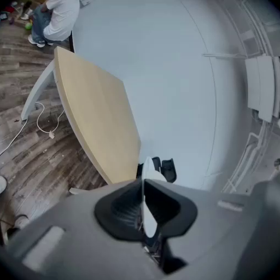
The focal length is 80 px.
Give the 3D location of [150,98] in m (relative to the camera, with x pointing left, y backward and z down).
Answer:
(-0.144, -1.092, -0.586)

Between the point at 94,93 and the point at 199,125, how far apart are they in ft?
4.839

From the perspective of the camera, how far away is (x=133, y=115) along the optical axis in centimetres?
121.6

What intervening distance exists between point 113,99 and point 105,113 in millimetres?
250

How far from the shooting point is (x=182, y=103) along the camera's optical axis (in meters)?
1.071

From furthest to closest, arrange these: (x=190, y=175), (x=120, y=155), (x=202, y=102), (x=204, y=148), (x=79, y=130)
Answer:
1. (x=190, y=175)
2. (x=204, y=148)
3. (x=202, y=102)
4. (x=120, y=155)
5. (x=79, y=130)

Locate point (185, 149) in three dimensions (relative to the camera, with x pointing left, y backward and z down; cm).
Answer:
(-82.5, -139.9, 17.6)

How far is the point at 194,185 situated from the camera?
1857 millimetres

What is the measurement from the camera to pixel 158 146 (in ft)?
4.626

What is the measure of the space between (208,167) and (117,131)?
6.975ft

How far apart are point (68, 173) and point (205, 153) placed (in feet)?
7.404

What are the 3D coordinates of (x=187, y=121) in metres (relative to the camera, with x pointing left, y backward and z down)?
(-0.743, -1.180, -0.287)

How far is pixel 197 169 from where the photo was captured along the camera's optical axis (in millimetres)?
1593

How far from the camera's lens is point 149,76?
0.959m

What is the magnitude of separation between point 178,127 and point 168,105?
39.1cm

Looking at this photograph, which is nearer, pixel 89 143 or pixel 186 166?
pixel 89 143

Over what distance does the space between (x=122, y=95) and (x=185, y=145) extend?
1.274 m

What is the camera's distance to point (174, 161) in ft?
5.036

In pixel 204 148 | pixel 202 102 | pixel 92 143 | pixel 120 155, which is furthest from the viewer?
pixel 204 148

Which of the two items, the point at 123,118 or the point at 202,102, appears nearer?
the point at 123,118

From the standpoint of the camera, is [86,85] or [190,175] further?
[190,175]

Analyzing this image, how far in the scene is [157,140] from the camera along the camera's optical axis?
136.4cm

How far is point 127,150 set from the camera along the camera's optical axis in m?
0.749
